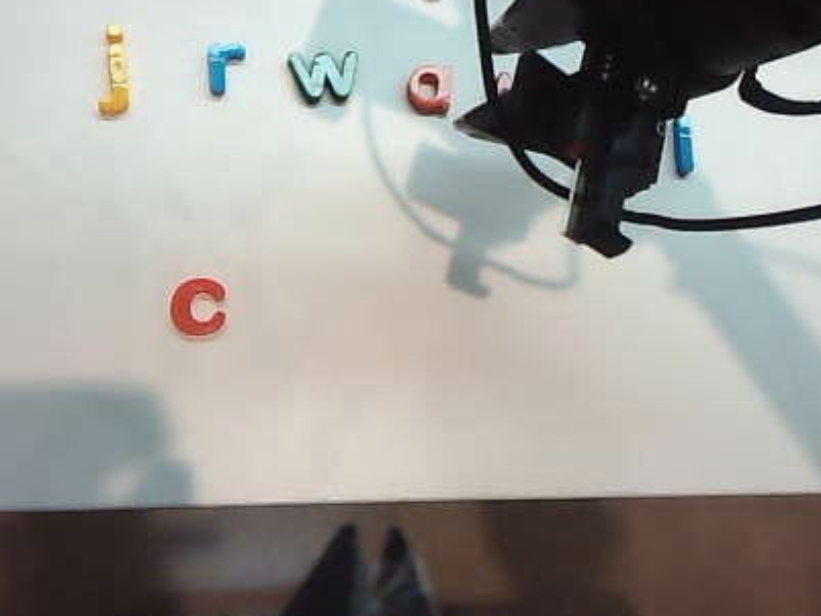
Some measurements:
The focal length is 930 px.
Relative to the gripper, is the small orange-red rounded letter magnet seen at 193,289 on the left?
yes
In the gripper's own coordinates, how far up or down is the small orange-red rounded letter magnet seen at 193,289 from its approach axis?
For the arm to point straight at the small orange-red rounded letter magnet seen at 193,289, its up/down shift in the gripper's frame is 151 mm down.
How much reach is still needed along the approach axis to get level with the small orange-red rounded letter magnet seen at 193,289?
In the pointing direction, the distance still to close between the jaws and the small orange-red rounded letter magnet seen at 193,289 is 263 mm.
